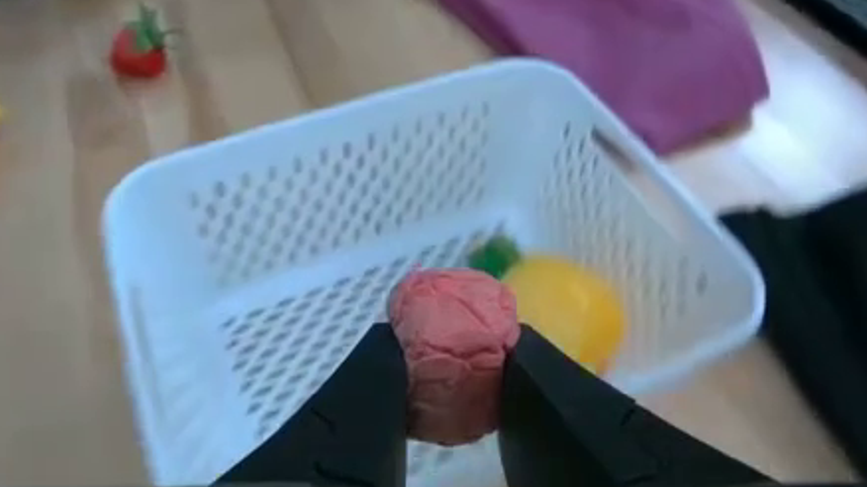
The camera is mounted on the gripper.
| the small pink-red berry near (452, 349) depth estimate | 9.5 cm. |
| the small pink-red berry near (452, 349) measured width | 1.6 cm. |
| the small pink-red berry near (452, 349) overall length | 2.8 cm. |
